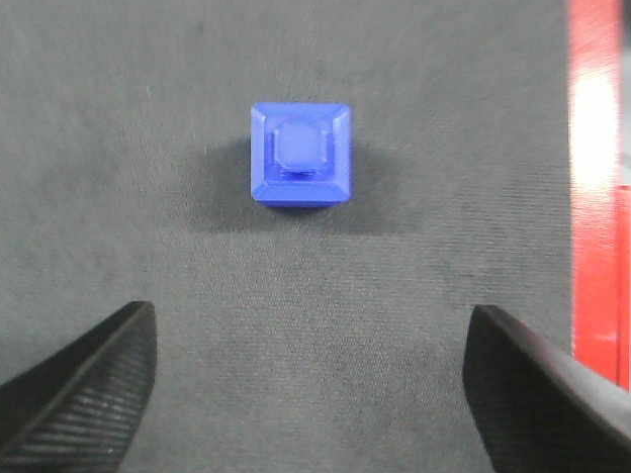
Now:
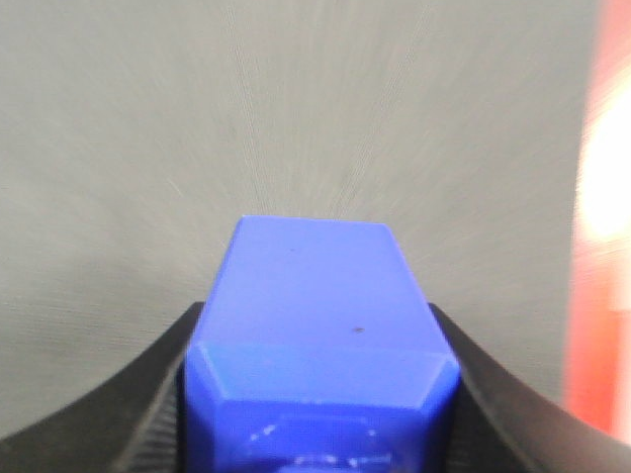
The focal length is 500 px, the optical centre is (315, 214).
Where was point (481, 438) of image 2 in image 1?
on the gripper
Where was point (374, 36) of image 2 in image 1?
out of view
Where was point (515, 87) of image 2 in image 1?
out of view
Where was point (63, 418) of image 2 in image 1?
on the gripper
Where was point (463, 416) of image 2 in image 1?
on the gripper
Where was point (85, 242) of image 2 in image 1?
[46, 144]
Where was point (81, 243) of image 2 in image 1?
[42, 145]
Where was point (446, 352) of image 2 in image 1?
moved
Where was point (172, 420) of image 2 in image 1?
on the gripper
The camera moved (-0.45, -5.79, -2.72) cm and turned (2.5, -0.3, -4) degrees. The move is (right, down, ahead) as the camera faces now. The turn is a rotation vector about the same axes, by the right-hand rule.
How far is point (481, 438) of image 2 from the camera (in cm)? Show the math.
Same point in image 1: it moves with the camera, so can't triangulate
Depth by eye ≈ 7.4 cm
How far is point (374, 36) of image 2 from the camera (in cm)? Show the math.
Same point in image 1: out of view, so can't triangulate
Depth by eye ≈ 35.1 cm
